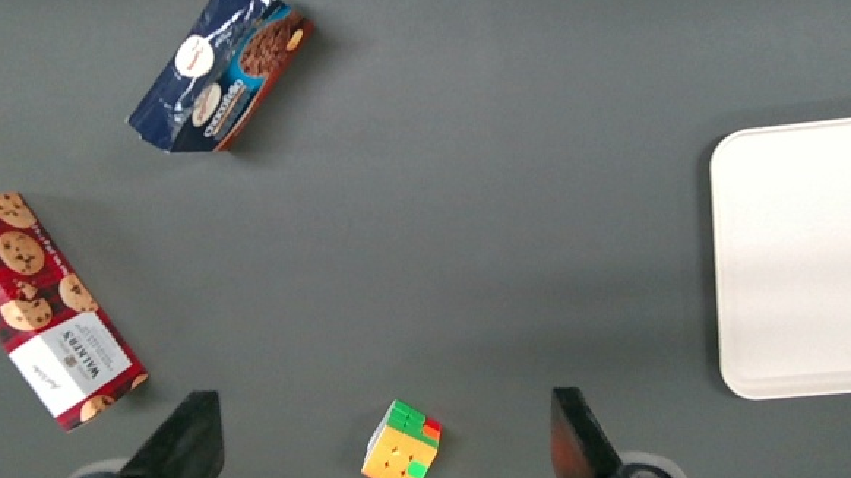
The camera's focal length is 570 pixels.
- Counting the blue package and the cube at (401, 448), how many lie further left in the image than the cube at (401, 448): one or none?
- One.
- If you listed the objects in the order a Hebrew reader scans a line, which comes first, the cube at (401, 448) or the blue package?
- The cube.
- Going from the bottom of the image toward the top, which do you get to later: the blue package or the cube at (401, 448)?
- The blue package.
